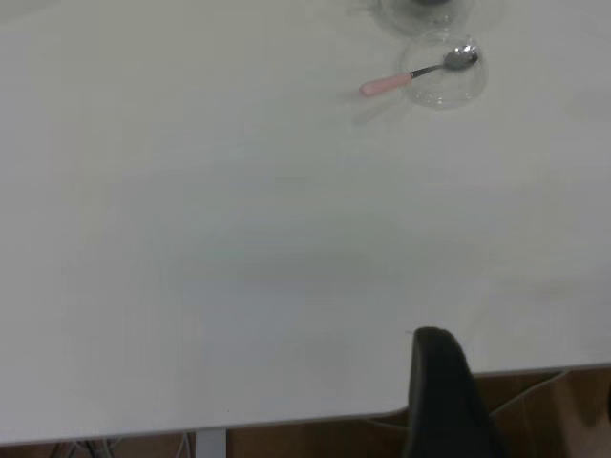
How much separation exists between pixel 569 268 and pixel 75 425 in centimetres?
40.7

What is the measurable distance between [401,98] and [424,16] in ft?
0.343

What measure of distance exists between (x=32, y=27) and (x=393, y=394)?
516 millimetres

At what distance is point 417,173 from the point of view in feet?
1.743

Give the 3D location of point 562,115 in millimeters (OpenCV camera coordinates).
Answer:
(235, -113, 554)

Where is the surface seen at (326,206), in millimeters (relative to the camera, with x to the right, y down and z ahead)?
(12, -26, 516)

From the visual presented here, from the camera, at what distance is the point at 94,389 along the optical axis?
0.449 m

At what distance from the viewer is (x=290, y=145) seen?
0.546 metres

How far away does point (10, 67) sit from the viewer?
590 millimetres

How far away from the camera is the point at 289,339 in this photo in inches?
18.24

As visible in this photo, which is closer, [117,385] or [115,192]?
[117,385]

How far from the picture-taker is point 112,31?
60.9 cm

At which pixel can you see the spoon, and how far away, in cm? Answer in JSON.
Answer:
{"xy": [410, 77], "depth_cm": 57.2}

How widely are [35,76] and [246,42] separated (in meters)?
0.211

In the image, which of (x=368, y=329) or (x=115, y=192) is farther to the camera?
(x=115, y=192)

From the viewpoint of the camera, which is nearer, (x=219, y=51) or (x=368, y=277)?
(x=368, y=277)

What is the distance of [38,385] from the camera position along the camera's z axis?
1.480 ft

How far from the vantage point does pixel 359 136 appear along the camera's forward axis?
0.550 m
